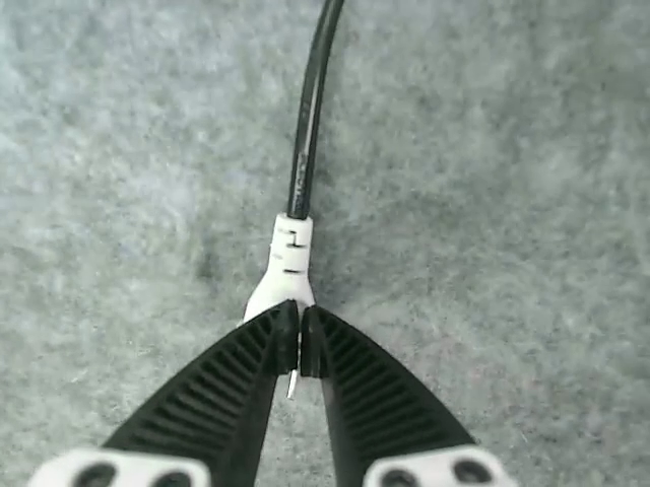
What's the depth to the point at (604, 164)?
Somewhere near 11.4 cm.
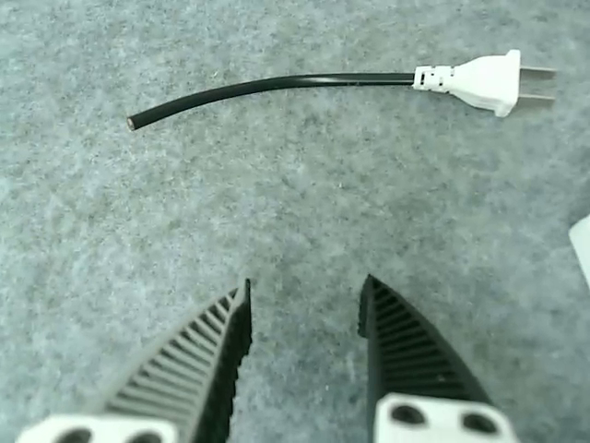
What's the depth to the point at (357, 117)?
Somewhere near 17.7 cm.
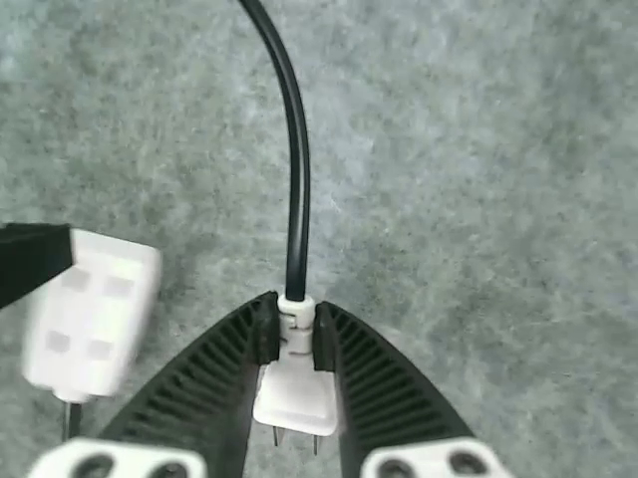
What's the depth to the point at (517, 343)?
Somewhere near 16.1 cm.
